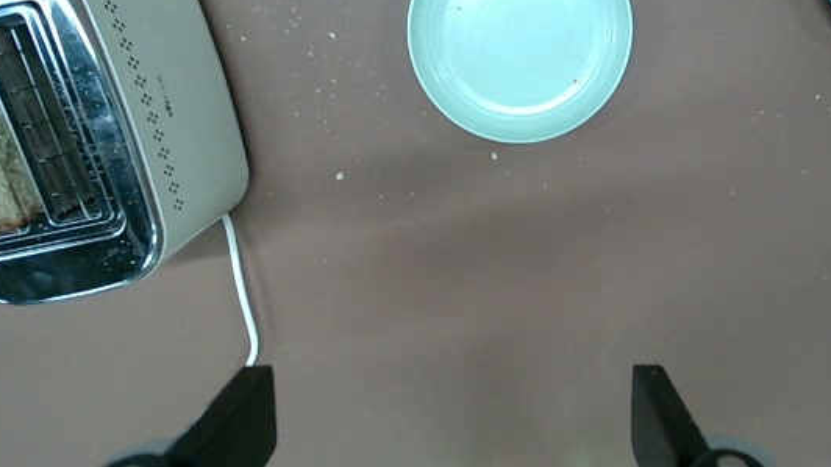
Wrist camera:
If you had to nudge the toaster out of the gripper's reach, which direction, right or left, in the camera frame would you nudge it?

left

Turn this photo upside down. Is the toaster then to the right or left of the gripper?

right

